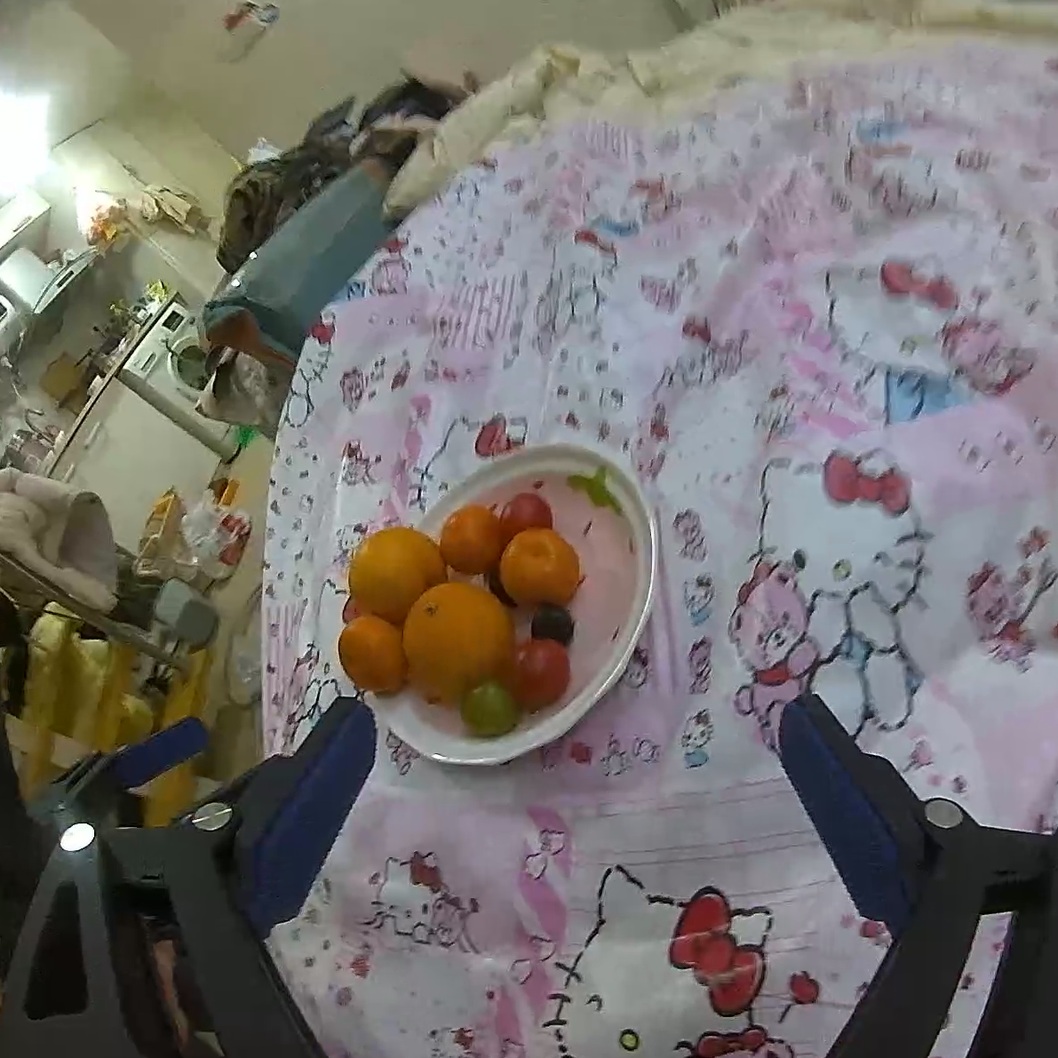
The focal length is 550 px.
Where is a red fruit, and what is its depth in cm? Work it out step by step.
Pixel: (542, 661)
Endpoints: (540, 640), (540, 709)
Size in pixels = 709 - 640 = 69 px
Actual size ≈ 3.5 cm
Depth = focal length · actual size / size in pixels = 550 · 3.5 / 69 = 27.9 cm
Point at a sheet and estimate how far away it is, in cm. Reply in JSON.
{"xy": [942, 353], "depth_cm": 23.6}
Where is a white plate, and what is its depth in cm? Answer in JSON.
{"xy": [616, 544], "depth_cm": 29.7}
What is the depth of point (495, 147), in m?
0.639
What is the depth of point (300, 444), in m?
0.485
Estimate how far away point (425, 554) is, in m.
0.312
